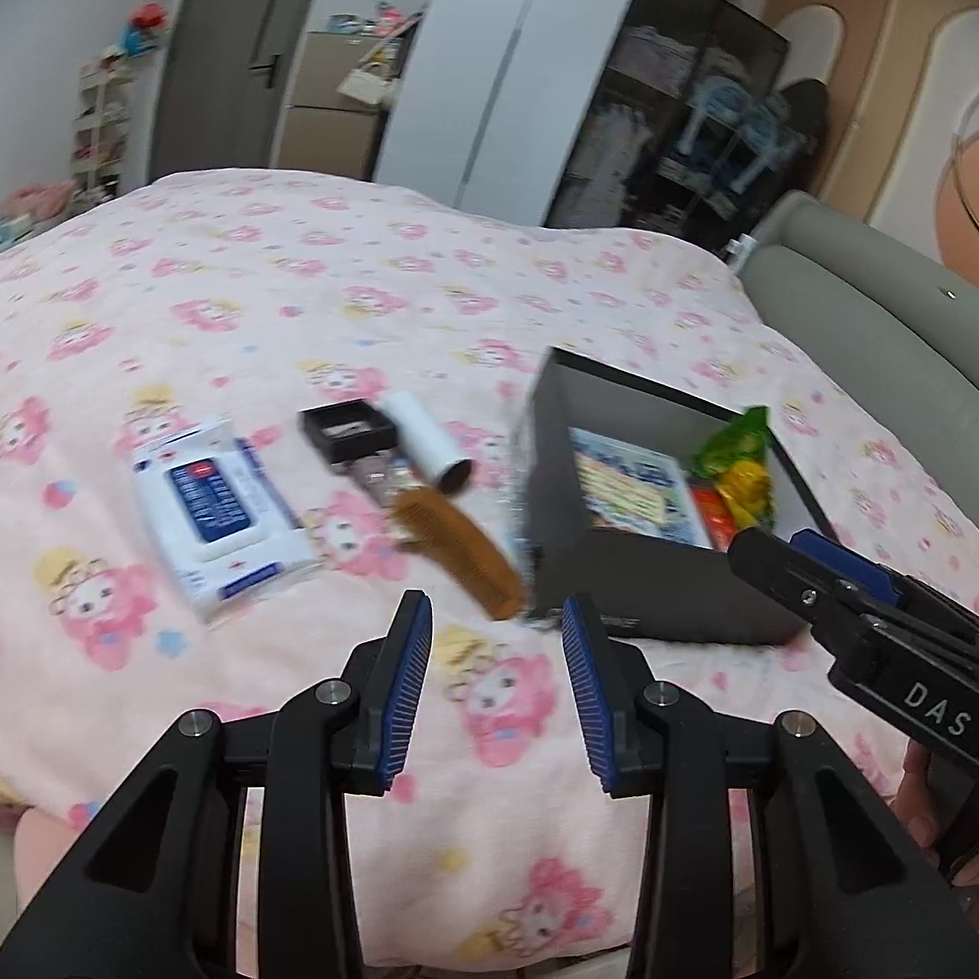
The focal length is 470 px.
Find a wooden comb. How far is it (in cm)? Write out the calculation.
Pixel: (442, 529)
Edge pixels: (399, 493), (520, 605)
Apparent size = √((520 − 399)² + (605 − 493)²) = 165 px
Physical size ≈ 12.3 cm
Depth = focal length × physical size / apparent size = 470 × 12.3 / 165 = 35.0 cm
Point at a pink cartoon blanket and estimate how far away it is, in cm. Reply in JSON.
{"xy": [286, 310], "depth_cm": 52.8}
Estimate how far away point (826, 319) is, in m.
0.95
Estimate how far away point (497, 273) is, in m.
0.86
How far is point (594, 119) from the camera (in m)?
1.56
